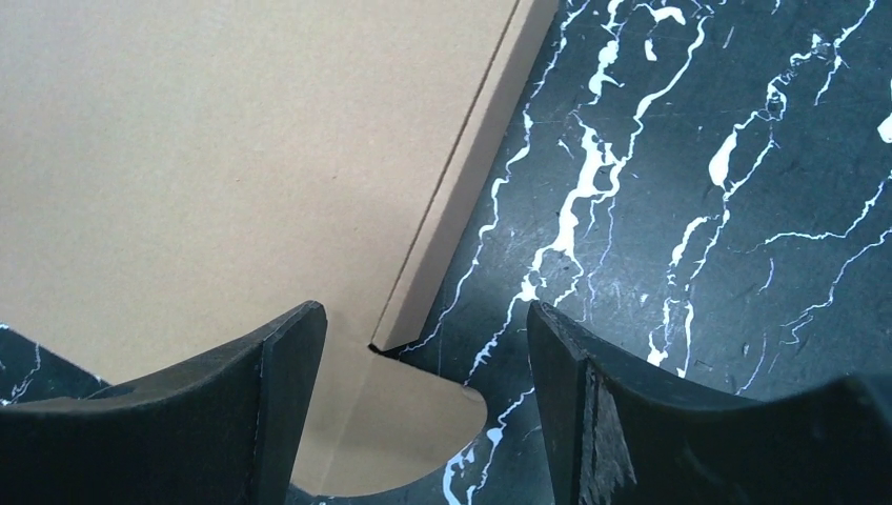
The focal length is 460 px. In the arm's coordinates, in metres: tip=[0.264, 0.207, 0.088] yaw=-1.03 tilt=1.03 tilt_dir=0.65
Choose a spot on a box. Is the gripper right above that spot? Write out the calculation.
Box: at (249, 142)
Where the gripper would land: (457, 315)
Gap right in the picture ≈ -0.072 m
Gap up in the picture ≈ 0.068 m
Picture right, in the arm's axes = (cos(yaw), sin(yaw)) = (cos(-1.03), sin(-1.03)) = (0.515, -0.857)
Picture up, in the arm's axes = (-sin(yaw), cos(yaw)) = (0.857, 0.515)
Move = gap right · picture right + gap up · picture up = -0.072 · (0.515, -0.857) + 0.068 · (0.857, 0.515) = (0.021, 0.097) m
Target = tip + move = (0.264, 0.207) + (0.021, 0.097) = (0.285, 0.304) m
Distance to move = √(0.021² + 0.097²) = 0.099 m
Lined up (within 0.02 m)? 0.099 ≥ 0.02, so no
